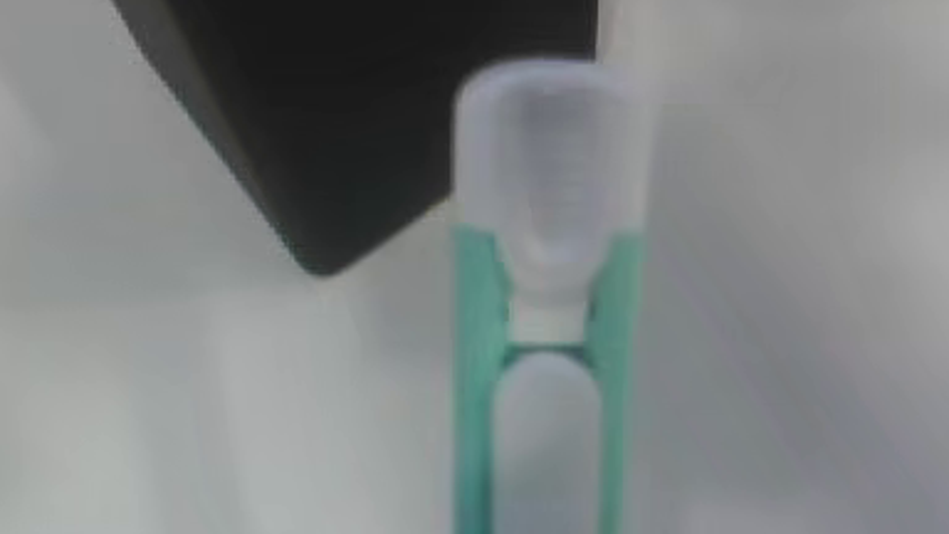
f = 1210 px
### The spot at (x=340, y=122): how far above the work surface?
46 millimetres

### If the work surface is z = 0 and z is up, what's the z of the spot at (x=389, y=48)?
57 millimetres

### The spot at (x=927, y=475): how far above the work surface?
0 millimetres

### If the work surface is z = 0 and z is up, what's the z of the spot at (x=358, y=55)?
60 millimetres

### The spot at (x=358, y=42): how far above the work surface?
63 millimetres

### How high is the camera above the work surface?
232 millimetres

